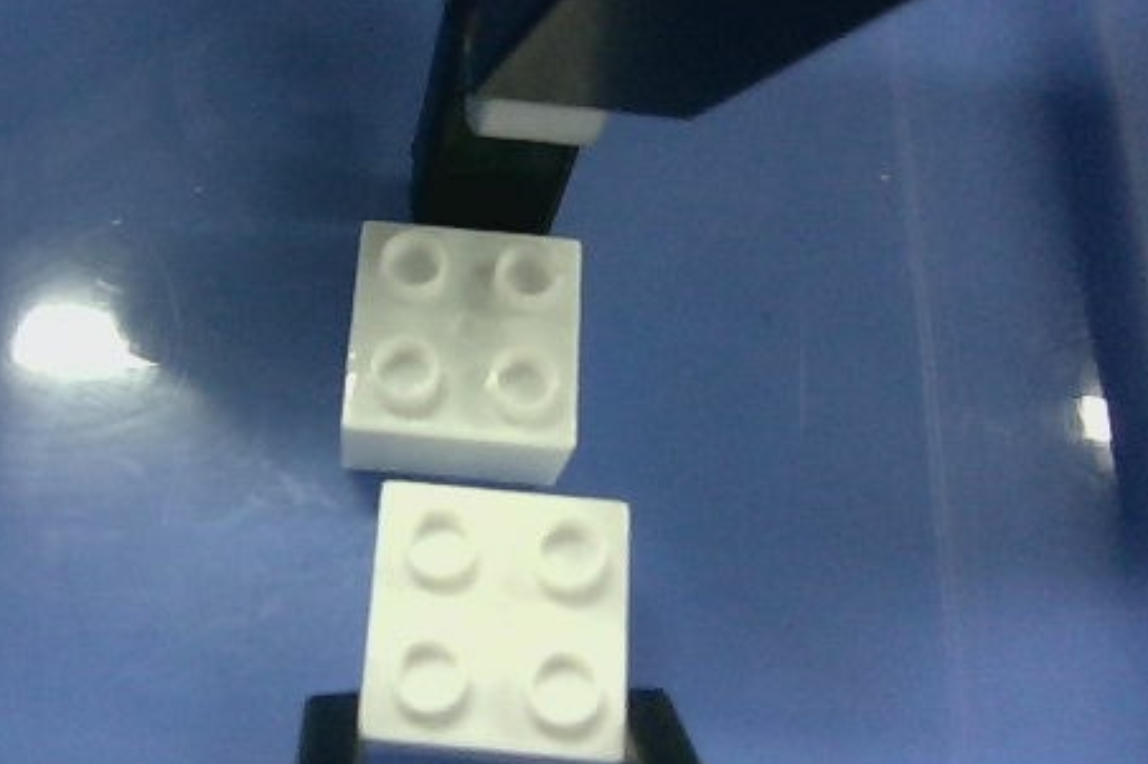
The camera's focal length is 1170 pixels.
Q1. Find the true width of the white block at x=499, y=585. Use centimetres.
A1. 3.1 centimetres

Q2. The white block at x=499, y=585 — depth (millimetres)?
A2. 144 millimetres

